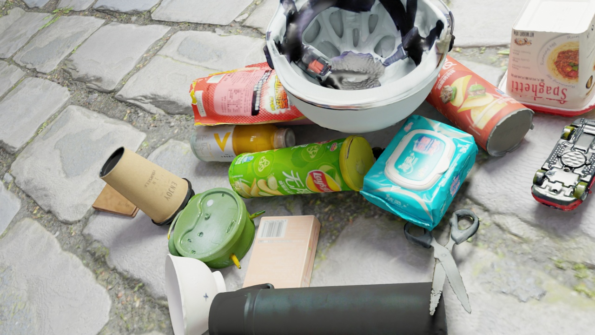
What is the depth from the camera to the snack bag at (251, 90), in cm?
68.2
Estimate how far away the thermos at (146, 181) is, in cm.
70.0
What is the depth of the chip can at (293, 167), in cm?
59.8
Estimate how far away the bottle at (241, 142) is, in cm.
71.4
